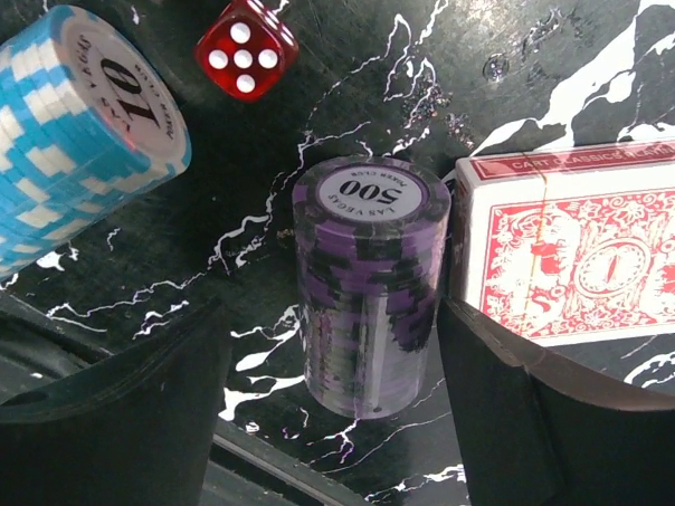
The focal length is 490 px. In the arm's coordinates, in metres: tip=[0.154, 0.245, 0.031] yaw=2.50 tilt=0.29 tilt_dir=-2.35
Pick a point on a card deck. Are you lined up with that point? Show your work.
Card deck: at (626, 238)
Going straight down, the gripper lands at: (334, 304)
Offset right in the image ≈ 0.085 m
Offset up in the image ≈ 0.022 m
Image right, in the arm's axes = (cos(yaw), sin(yaw)) = (cos(2.50), sin(2.50)) = (-0.801, 0.598)
Image up, in the arm's axes = (-sin(yaw), cos(yaw)) = (-0.598, -0.801)
Move = offset right × image right + offset up × image up = 0.085 × (-0.801, 0.598) + 0.022 × (-0.598, -0.801) = (-0.081, 0.033) m
New position = tip + move = (0.154, 0.245) + (-0.081, 0.033) = (0.073, 0.278) m
Length of the move = √((-0.081)² + 0.033²) = 0.087 m
Lined up (within 0.02 m)? 0.087 ≥ 0.02, so no
